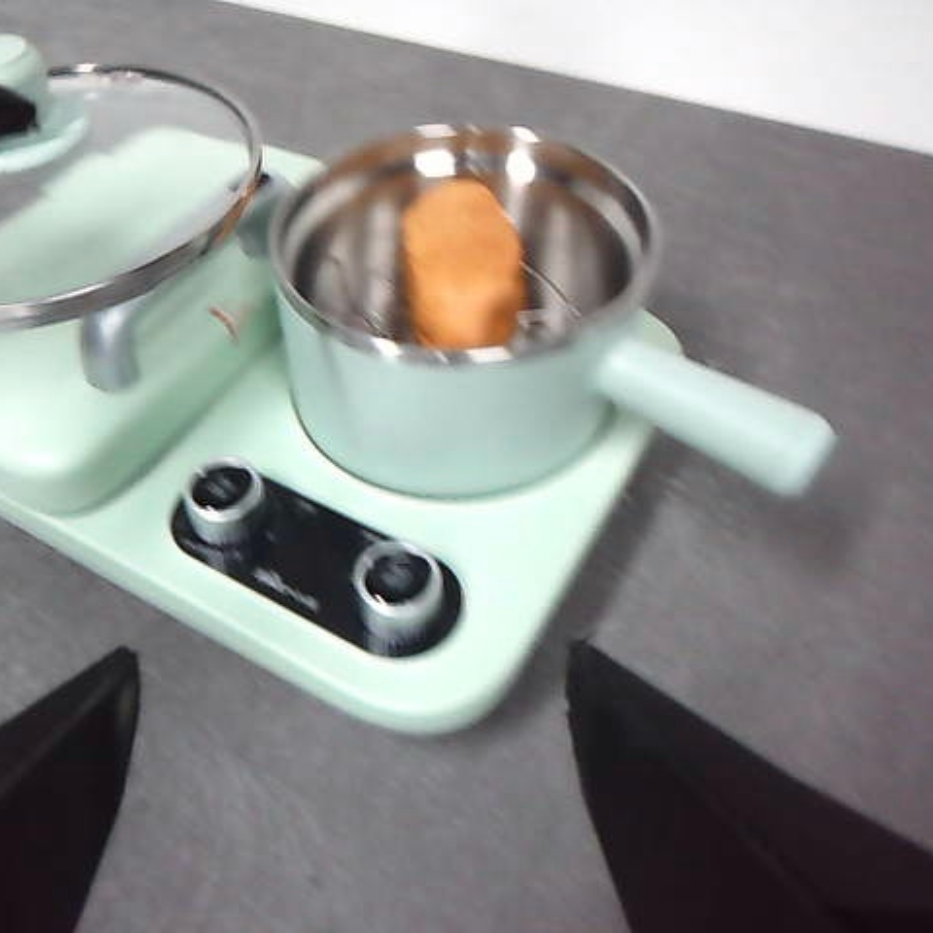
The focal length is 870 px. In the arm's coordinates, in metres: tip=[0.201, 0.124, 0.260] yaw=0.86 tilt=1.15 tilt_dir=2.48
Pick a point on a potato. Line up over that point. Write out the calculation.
Potato: pixel (463, 261)
Spot straight below the gripper: below the image
Error right in the image ~ 0.037 m
Error up in the image ~ 0.243 m
Image right, in the arm's axes = (cos(yaw), sin(yaw)) = (cos(0.86), sin(0.86)) = (0.652, 0.758)
Image up, in the arm's axes = (-sin(yaw), cos(yaw)) = (-0.758, 0.652)
Move = error right * image right + error up * image up = 0.037 * (0.652, 0.758) + 0.243 * (-0.758, 0.652) = (-0.160, 0.186) m
Target = tip + move = (0.201, 0.124) + (-0.160, 0.186) = (0.041, 0.310) m
Distance to move = sqrt((-0.160)**2 + 0.186**2) = 0.245 m
Lined up already (within 0.02 m)? 0.245 >= 0.02, so no
